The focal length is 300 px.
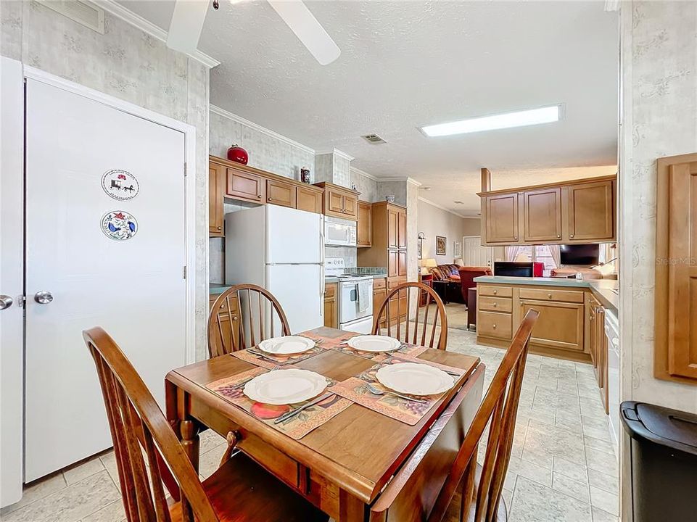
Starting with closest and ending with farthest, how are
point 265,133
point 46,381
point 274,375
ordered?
1. point 274,375
2. point 46,381
3. point 265,133

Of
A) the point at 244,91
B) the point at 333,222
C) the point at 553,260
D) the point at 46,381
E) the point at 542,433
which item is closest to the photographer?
the point at 46,381

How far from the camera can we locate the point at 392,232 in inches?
213

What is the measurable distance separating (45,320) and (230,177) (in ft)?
6.10

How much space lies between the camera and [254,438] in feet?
2.77

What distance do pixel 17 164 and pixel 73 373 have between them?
3.62 ft

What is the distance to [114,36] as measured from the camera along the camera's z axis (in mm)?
1826

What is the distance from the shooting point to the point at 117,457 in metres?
0.66

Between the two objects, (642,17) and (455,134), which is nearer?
(642,17)

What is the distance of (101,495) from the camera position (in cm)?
150

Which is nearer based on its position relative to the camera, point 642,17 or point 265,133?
point 642,17

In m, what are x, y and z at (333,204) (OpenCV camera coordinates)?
(-0.21, -0.81, 4.32)

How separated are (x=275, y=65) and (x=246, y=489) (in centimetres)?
271

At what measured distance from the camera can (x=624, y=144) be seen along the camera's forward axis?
1.29m

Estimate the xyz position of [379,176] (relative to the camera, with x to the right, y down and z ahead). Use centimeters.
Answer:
(60, -163, 588)

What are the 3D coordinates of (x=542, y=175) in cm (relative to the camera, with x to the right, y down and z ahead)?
(363, -160, 570)

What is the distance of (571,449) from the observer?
6.19ft

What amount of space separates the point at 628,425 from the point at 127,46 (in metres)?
3.12

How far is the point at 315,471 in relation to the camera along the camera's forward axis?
2.26 feet

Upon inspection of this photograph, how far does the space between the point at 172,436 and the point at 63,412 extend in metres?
1.73

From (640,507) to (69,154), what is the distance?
292 cm

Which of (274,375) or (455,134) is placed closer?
(274,375)

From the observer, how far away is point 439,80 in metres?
2.60
